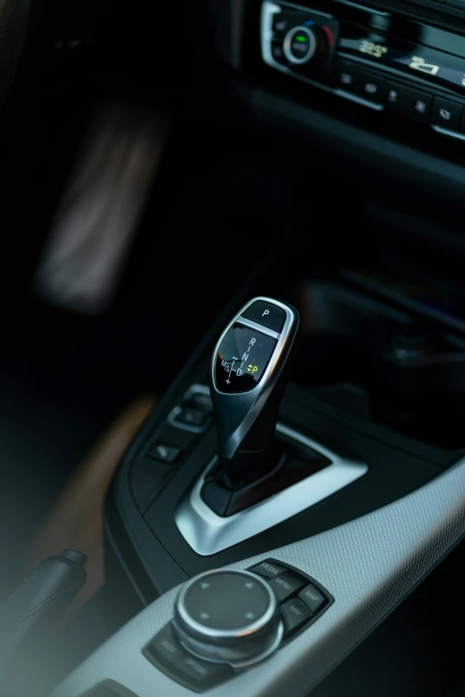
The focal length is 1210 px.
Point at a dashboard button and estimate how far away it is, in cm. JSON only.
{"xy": [202, 671], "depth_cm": 58.6}
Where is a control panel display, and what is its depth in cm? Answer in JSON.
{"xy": [242, 359], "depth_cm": 67.4}
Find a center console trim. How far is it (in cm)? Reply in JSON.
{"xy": [265, 511], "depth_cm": 72.4}
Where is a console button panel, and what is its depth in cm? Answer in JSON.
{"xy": [290, 609], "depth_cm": 62.2}
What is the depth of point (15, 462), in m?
0.962
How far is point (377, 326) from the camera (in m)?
0.907
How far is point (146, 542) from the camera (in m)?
0.733
